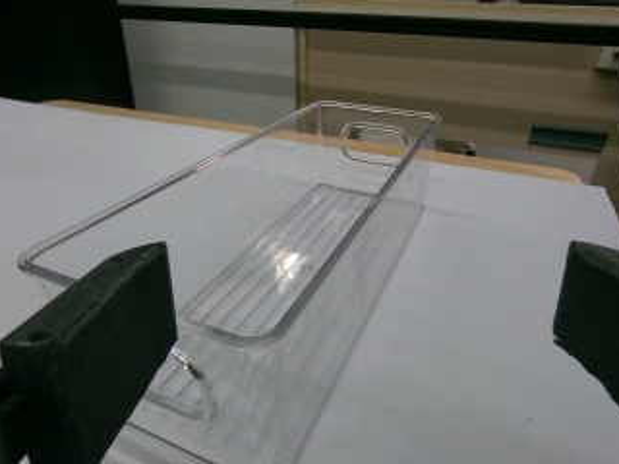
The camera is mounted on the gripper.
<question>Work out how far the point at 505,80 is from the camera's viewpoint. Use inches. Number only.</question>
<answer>49.7</answer>
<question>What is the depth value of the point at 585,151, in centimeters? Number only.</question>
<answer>127.0</answer>
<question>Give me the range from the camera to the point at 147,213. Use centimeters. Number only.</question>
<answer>19.2</answer>
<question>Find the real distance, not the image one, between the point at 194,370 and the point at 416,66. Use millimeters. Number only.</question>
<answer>1408</answer>
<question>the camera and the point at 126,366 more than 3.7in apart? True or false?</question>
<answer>False.</answer>
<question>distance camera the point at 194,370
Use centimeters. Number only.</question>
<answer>12.6</answer>
